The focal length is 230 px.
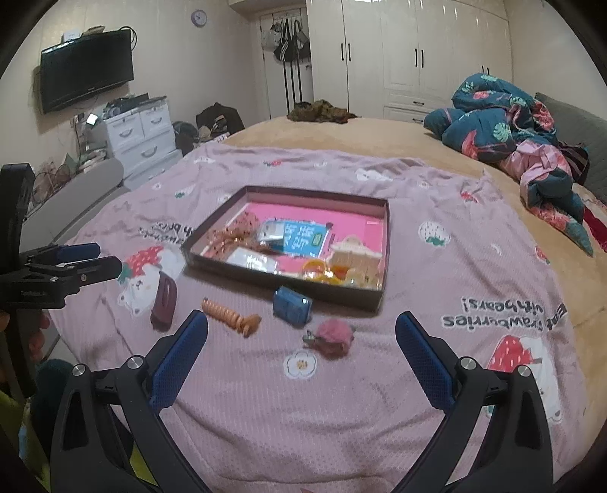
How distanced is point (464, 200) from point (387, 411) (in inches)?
19.27

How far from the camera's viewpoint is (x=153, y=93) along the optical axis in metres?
1.370

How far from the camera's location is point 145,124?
1.137 m

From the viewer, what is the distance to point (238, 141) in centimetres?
101.8

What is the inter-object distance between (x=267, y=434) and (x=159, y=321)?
0.671ft

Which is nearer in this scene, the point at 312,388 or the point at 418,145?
the point at 312,388

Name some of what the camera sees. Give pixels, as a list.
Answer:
- pink hair tie [332,338]

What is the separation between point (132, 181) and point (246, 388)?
1541 millimetres

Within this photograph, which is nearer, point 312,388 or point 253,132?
point 312,388

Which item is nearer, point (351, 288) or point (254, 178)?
point (351, 288)

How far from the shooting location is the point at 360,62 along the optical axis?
1840 millimetres

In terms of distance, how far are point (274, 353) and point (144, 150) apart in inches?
63.48

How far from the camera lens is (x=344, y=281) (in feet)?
0.942

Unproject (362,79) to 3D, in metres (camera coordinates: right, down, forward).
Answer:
(0.659, -1.839, 1.969)

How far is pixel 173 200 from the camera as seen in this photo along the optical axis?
527mm

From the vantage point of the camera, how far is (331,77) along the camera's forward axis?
2060mm

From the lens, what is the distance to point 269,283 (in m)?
0.297

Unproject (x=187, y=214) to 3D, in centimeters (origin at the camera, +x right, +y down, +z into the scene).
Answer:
(-25.0, -7.5, 46.5)
